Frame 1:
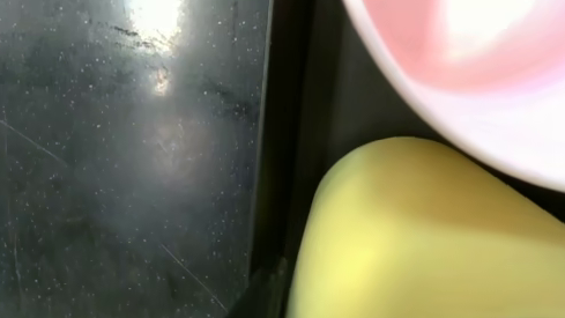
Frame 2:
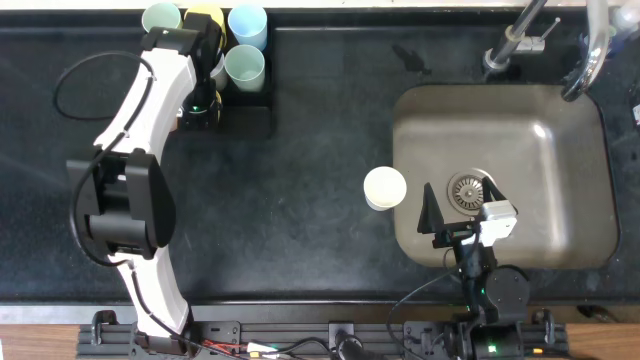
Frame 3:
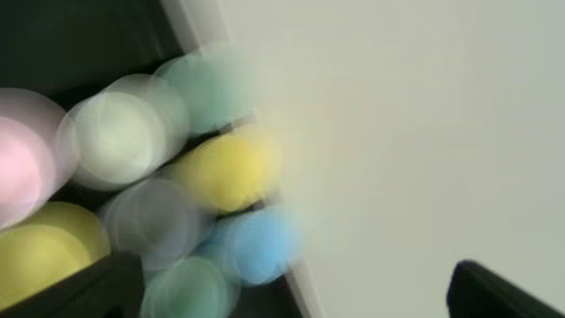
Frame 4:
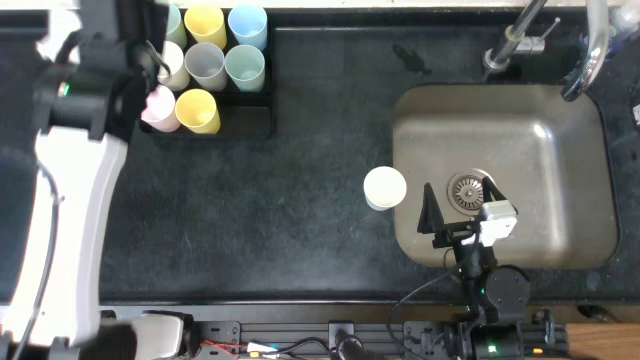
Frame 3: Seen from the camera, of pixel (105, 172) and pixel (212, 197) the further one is pixel (212, 197).
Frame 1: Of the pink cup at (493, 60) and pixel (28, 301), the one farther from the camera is pixel (28, 301).
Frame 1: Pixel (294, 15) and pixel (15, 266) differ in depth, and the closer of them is pixel (294, 15).
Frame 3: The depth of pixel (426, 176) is 0.39 metres.
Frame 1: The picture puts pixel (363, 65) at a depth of 0.12 metres.
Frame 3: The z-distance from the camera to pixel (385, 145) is 0.38 metres.
